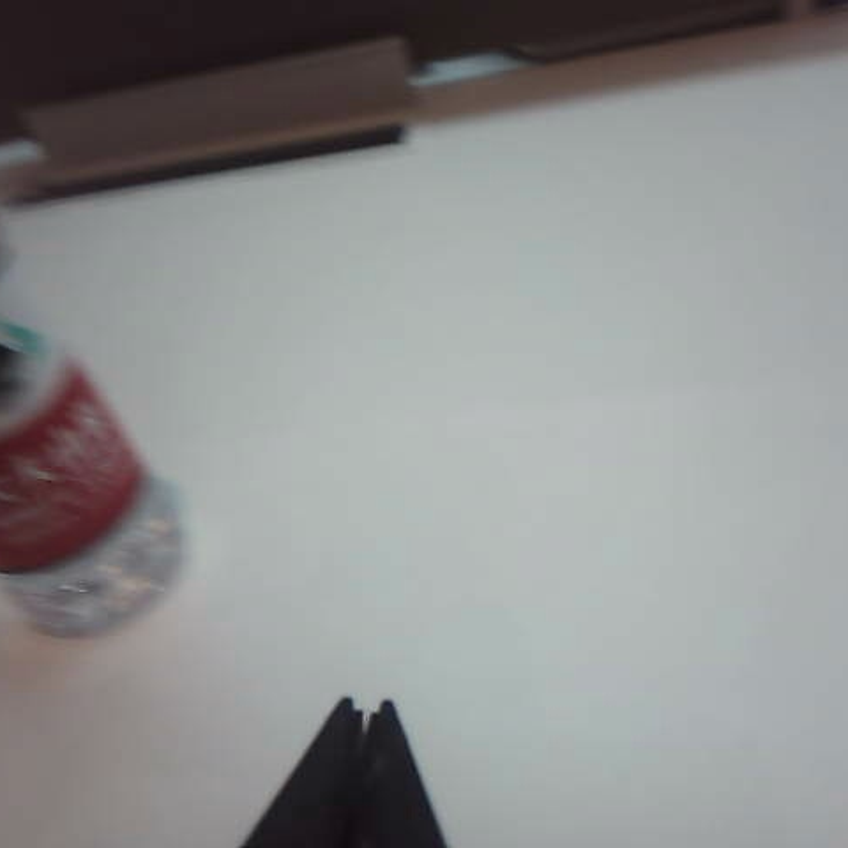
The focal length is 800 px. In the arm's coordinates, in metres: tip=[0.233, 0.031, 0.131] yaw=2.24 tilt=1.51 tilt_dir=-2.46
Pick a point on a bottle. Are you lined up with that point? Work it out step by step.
Bottle: at (27, 470)
Where the gripper would land if lowered vertically: below the image
Error right in the image ≈ -0.131 m
Error up in the image ≈ 0.134 m
Image right, in the arm's axes = (cos(yaw), sin(yaw)) = (cos(2.24), sin(2.24)) = (-0.620, 0.784)
Image up, in the arm's axes = (-sin(yaw), cos(yaw)) = (-0.784, -0.620)
Move = error right × image right + error up × image up = -0.131 × (-0.620, 0.784) + 0.134 × (-0.784, -0.620) = (-0.024, -0.186) m
New position = tip + move = (0.233, 0.031) + (-0.024, -0.186) = (0.209, -0.155) m
Length of the move = √((-0.024)² + (-0.186)²) = 0.188 m
Lined up (within 0.02 m)? 0.188 ≥ 0.02, so no
